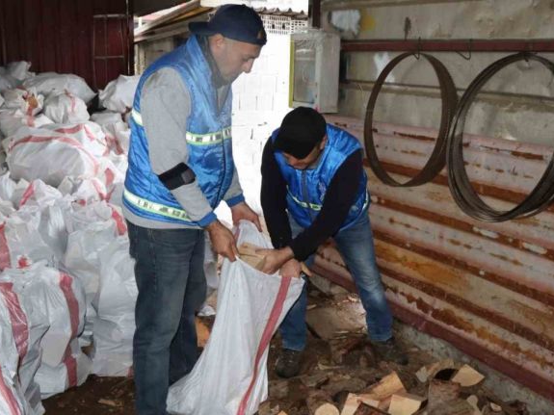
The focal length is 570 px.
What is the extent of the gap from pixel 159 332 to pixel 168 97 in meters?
0.99

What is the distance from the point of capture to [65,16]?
694 cm

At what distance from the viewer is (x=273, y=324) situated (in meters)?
2.67

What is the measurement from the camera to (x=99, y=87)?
741 cm

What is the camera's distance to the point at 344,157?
2.67m

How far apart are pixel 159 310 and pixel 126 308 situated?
81cm

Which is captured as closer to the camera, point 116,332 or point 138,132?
point 138,132

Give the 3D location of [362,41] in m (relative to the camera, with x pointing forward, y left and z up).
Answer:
(3.63, -0.54, 1.05)

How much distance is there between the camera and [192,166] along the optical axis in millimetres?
2260

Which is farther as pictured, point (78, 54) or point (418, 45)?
point (78, 54)

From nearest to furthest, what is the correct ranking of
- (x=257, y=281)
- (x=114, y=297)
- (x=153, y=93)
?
(x=153, y=93) → (x=257, y=281) → (x=114, y=297)

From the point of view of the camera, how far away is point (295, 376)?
3222mm

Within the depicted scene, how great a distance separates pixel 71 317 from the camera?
286cm

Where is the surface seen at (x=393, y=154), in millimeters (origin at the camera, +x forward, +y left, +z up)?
(3490, -706, 321)

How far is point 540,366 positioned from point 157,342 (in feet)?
6.07

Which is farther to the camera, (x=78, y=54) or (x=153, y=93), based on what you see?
(x=78, y=54)

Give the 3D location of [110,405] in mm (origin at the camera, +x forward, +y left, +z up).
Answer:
(2905, 851, -1013)

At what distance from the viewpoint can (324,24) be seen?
156 inches

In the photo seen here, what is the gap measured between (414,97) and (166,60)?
5.48 feet

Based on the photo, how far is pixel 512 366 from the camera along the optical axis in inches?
116

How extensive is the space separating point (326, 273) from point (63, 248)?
1.88m

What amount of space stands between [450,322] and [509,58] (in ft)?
4.90

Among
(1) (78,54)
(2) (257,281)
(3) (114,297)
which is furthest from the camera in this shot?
(1) (78,54)
